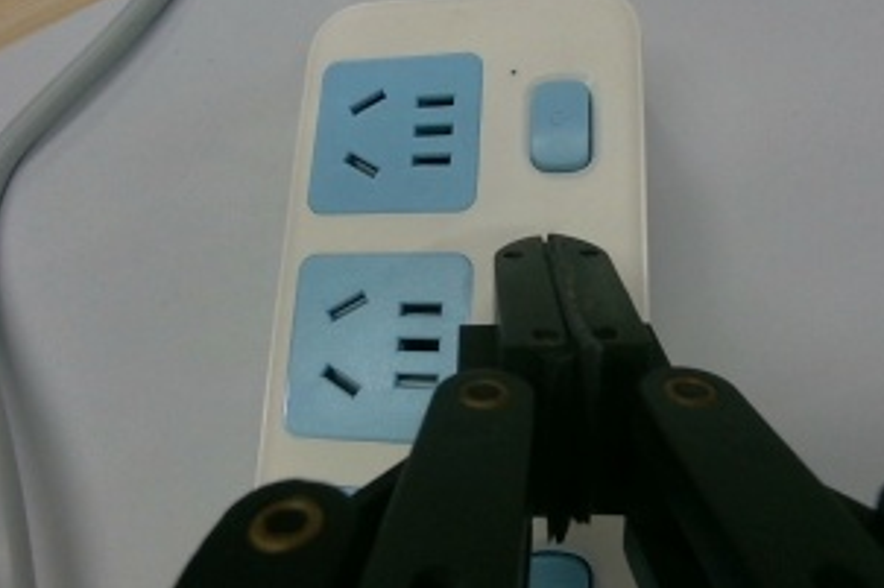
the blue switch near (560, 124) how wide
Around 11 millimetres

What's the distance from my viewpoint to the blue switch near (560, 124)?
Around 119 millimetres

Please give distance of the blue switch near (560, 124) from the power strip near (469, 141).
Around 18 millimetres

